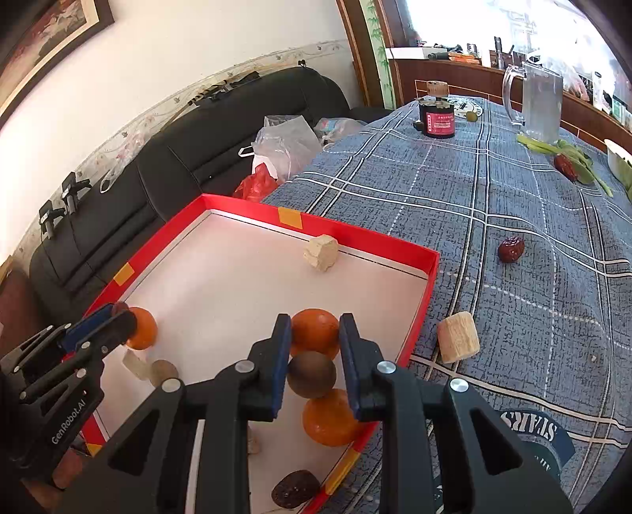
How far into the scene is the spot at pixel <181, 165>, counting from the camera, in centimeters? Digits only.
80.1
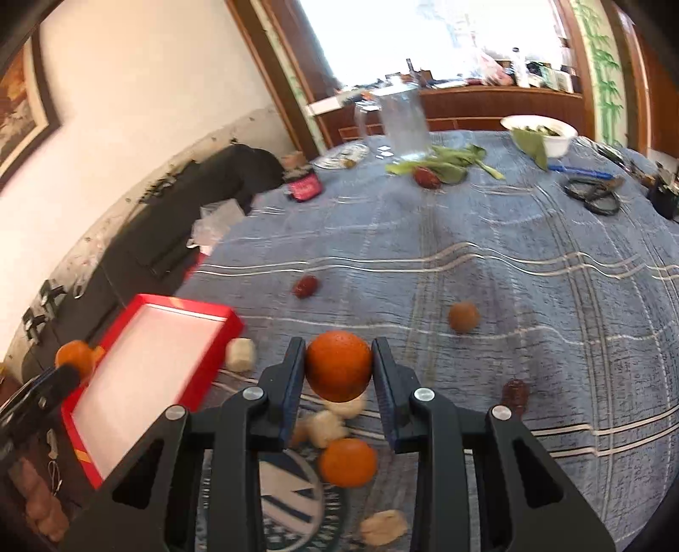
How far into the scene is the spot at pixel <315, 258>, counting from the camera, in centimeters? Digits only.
31.3
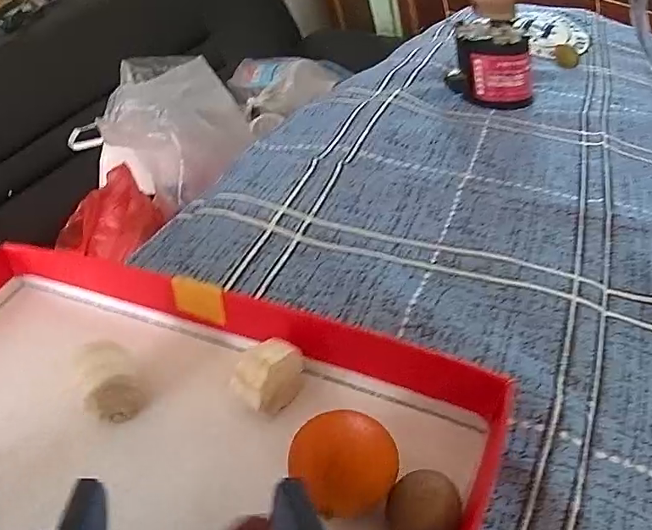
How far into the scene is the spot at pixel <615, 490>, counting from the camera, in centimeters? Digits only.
14.8
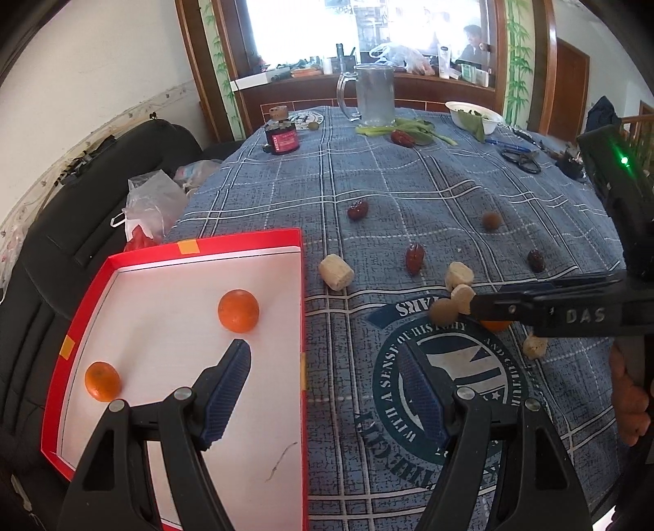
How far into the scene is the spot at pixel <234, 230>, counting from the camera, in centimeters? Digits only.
29.3
